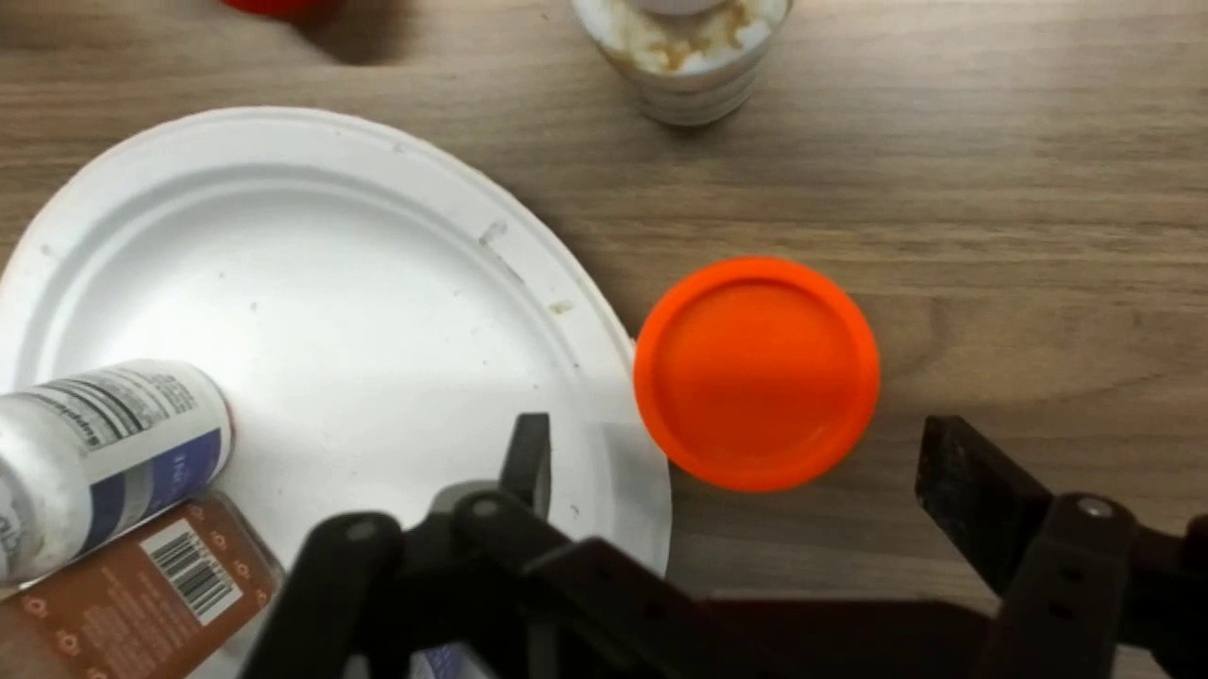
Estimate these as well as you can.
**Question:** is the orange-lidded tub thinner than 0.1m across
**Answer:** yes

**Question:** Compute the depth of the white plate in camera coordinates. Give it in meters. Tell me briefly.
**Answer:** From the viewpoint of this photo, the white plate is 0.209m away.

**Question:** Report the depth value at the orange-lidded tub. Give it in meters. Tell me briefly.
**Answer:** The camera sees the orange-lidded tub at a depth of 0.150m.

